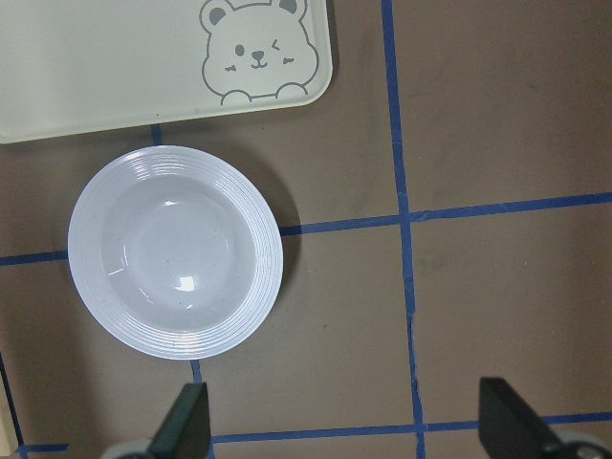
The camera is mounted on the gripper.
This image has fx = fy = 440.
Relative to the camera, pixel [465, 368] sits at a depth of 48 centimetres.
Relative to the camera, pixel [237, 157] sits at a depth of 46 centimetres.
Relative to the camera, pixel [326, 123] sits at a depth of 44 centimetres.
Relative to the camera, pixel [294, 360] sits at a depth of 49 centimetres.
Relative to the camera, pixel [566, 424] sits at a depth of 48 centimetres.
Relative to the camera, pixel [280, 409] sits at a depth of 51 centimetres.
